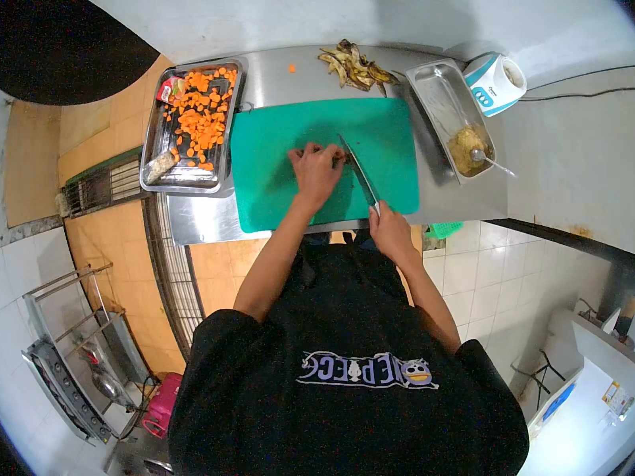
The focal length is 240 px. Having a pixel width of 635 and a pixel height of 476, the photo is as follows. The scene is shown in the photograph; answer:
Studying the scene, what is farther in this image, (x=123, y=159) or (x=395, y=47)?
(x=123, y=159)

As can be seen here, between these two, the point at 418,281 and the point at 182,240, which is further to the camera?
the point at 182,240

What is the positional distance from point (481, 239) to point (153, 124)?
6.056 feet

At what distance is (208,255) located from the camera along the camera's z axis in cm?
134.7

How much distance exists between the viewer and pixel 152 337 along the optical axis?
140.9 cm

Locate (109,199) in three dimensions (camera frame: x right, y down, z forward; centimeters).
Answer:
(-149.2, -27.9, 124.8)

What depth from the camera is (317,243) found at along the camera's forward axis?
0.572 meters

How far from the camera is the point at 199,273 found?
137.0 cm

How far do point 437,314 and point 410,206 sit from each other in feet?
0.927

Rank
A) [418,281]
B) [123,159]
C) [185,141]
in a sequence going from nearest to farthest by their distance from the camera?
[418,281]
[185,141]
[123,159]

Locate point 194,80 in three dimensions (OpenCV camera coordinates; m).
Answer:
(-0.337, -0.423, 0.492)

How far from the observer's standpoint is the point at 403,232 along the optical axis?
0.475 metres

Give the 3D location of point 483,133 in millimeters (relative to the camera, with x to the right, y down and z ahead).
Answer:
(458, -296, 515)

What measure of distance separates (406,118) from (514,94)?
12.61 inches

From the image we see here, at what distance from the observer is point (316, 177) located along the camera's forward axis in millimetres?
470

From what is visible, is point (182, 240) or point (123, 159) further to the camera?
point (123, 159)

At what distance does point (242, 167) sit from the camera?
1.817 feet

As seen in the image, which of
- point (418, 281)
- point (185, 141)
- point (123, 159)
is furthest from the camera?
point (123, 159)

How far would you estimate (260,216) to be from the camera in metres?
0.570

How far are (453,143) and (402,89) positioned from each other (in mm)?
202

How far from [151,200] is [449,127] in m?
1.626

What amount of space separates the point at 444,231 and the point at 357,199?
3.038ft

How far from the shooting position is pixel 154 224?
133.9cm
